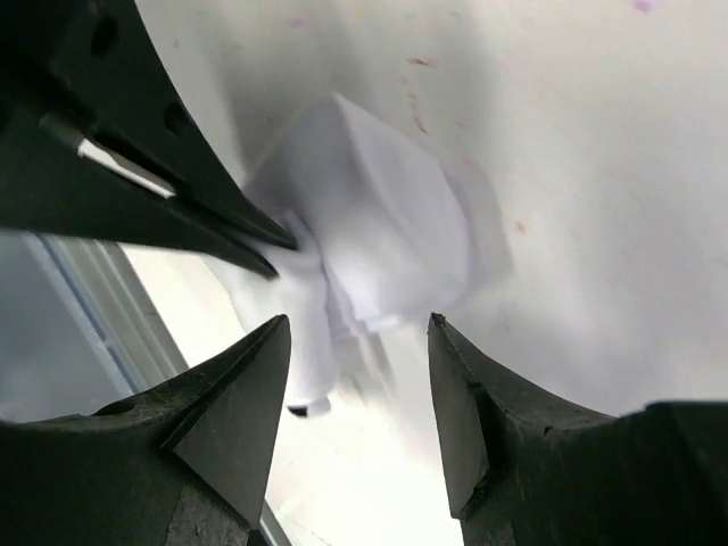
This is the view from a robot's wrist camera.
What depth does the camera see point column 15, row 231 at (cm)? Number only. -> 8.4
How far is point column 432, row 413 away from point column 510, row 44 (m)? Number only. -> 0.151
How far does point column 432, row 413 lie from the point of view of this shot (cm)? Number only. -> 20.4
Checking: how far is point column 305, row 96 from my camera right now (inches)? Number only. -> 6.7
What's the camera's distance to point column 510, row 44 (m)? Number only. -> 0.129
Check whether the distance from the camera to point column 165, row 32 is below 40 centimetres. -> yes
